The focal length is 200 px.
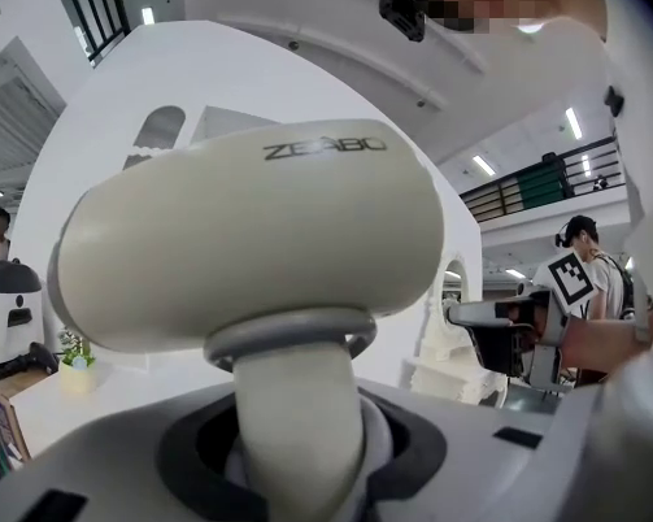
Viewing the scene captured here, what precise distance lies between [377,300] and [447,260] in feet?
5.54

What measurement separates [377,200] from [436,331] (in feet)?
5.19

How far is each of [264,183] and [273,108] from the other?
1.50m

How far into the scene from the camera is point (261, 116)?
79.2cm

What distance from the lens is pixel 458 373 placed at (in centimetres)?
95.1

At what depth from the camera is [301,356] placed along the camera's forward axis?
0.07 m

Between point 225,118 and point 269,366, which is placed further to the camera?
point 225,118

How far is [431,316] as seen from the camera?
1.36 meters

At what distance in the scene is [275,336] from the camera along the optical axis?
0.206 ft

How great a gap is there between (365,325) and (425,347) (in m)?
1.50

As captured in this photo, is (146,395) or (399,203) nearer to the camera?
(399,203)

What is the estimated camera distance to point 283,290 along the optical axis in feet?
0.20

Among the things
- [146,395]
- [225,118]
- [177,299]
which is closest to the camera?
[177,299]

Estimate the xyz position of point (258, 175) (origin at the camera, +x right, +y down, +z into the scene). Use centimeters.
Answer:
(-2.0, -2.7, 5.6)

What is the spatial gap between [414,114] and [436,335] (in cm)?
520.5

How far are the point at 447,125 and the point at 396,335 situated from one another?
5.43 metres

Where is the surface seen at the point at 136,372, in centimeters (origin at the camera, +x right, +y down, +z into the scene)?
(-64.5, 37.5, 41.9)

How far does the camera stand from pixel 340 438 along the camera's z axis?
0.188 feet

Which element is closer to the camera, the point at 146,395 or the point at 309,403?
the point at 309,403

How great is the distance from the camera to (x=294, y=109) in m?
1.19

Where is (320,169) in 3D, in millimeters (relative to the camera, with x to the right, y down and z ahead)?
(-2, -29, 60)

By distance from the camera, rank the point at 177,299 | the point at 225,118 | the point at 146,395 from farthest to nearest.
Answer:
the point at 225,118
the point at 146,395
the point at 177,299

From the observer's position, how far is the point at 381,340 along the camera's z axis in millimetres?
1198
